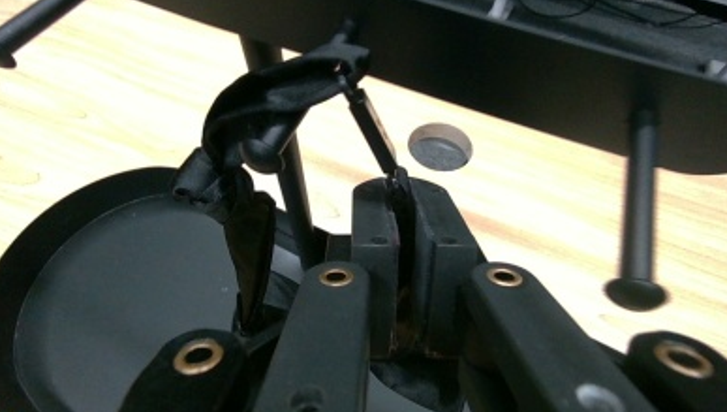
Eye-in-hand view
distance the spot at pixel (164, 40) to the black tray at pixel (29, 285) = 9.8 in
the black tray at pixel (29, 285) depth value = 9.7 in
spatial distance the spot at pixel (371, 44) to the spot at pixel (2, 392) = 9.6 in
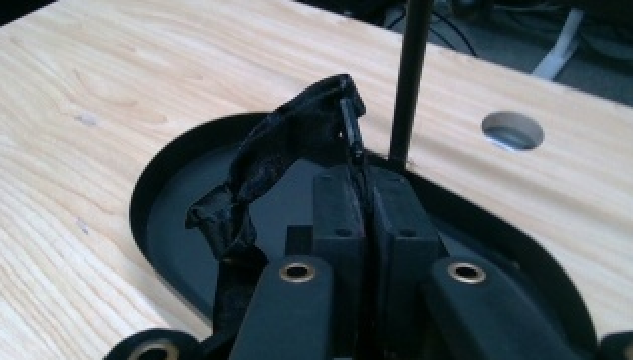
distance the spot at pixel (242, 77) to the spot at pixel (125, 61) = 5.1 in
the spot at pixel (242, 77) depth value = 16.8 in
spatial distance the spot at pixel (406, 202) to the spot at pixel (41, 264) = 11.4 in
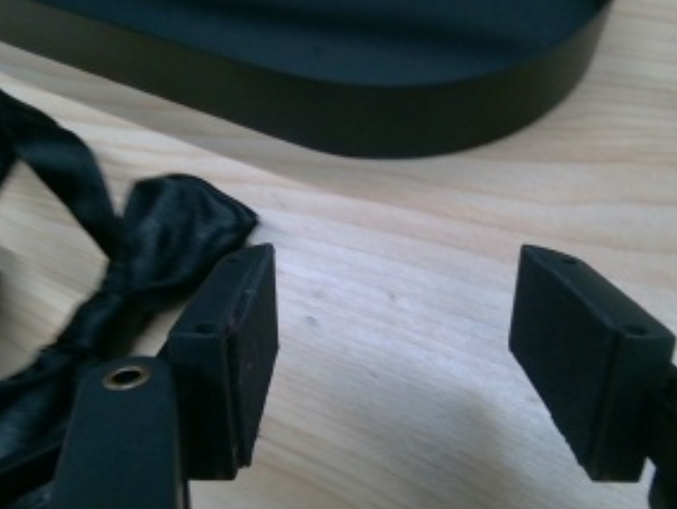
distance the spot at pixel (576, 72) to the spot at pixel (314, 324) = 4.6 in
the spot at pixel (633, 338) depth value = 2.6 in
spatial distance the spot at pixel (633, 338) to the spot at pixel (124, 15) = 9.0 in
